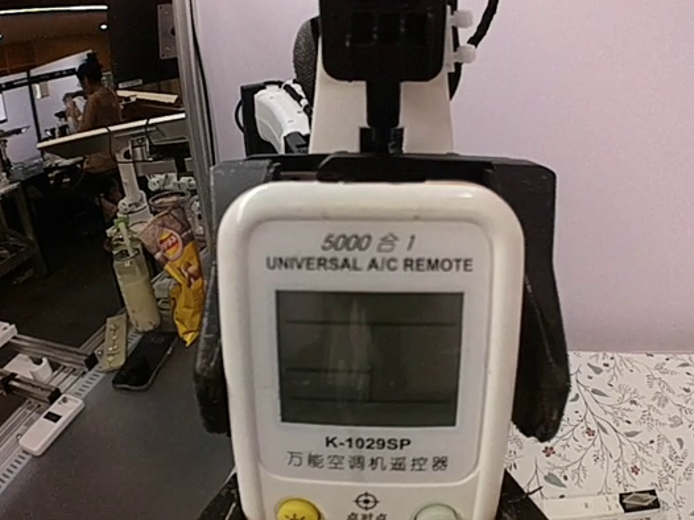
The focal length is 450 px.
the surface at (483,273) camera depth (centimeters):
6.6
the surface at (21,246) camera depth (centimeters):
295.0
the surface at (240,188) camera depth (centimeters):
11.6
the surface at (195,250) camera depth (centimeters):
85.5
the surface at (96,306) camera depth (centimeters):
246.3
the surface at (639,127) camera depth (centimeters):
57.8
